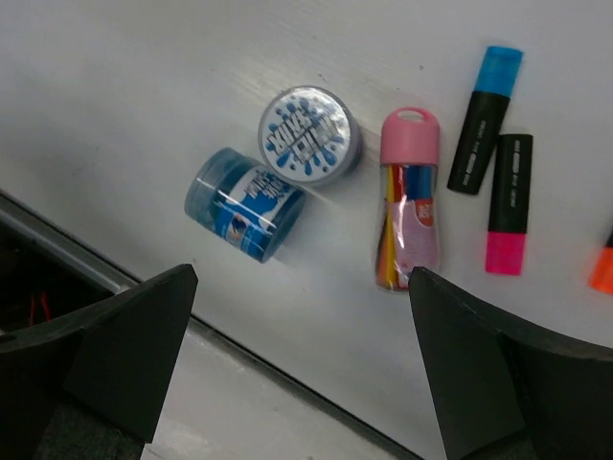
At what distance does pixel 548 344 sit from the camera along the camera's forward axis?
0.073 m

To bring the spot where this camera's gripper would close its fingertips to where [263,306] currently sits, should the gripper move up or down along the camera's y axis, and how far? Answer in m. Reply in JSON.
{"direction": "down", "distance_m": 0.051}

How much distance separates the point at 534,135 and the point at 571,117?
0.089 ft

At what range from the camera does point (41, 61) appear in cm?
34.6

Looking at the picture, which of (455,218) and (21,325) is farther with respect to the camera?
(21,325)

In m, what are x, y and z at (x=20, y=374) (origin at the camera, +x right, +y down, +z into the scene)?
(-0.051, 0.025, 0.064)

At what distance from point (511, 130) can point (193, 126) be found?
0.259m

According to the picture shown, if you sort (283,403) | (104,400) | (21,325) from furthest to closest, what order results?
(21,325)
(283,403)
(104,400)

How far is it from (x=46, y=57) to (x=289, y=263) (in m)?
0.295

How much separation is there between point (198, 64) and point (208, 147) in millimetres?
70

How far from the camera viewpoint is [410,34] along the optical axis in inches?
11.27

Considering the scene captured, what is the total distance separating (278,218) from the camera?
0.261 m

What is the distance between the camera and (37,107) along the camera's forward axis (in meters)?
0.352

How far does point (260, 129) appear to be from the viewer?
0.247 meters

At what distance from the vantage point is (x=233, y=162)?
27.3cm

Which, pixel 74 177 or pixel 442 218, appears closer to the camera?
pixel 442 218

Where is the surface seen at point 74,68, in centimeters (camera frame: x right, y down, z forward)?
(-22.1, -14.6, 34.1)

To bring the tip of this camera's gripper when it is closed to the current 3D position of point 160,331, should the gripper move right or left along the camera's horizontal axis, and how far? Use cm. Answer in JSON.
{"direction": "left", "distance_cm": 4.4}

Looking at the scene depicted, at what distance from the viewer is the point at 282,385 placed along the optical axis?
0.341 meters

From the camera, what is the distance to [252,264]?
1.093ft

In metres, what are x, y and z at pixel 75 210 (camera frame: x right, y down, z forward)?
(-0.232, -0.016, 0.359)

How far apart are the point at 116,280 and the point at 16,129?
175 millimetres

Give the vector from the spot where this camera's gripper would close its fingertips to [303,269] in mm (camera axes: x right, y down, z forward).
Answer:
(-4, 17, 176)

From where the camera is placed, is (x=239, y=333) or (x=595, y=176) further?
(x=239, y=333)

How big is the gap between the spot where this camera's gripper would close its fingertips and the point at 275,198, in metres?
0.123

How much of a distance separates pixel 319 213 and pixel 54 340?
9.82 inches

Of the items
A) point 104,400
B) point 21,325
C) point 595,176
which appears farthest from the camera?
point 21,325
